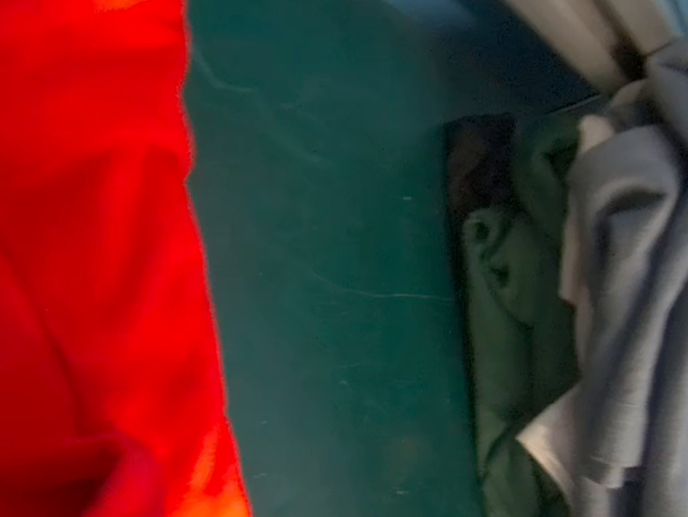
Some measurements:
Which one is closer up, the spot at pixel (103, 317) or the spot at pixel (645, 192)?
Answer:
The spot at pixel (103, 317) is nearer the lens.
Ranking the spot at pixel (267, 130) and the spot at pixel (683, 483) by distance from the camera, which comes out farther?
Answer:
I'd go with the spot at pixel (683, 483).
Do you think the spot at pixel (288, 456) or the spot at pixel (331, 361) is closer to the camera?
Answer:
Pretty sure it's the spot at pixel (288, 456).
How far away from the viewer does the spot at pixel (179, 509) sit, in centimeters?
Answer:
The depth is 12.9 centimeters.
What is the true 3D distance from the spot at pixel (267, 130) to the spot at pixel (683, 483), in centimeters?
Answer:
Best guess: 20.3 centimeters.
